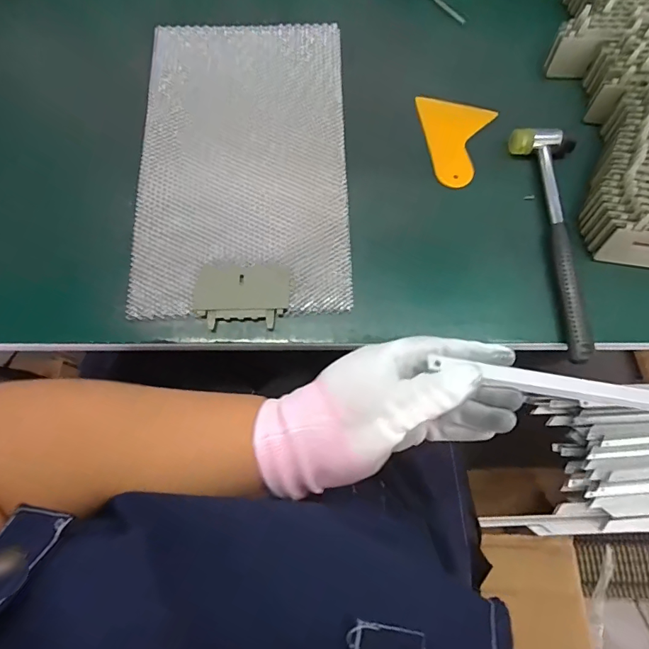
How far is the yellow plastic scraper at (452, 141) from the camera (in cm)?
44.7
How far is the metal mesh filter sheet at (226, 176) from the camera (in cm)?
44.1
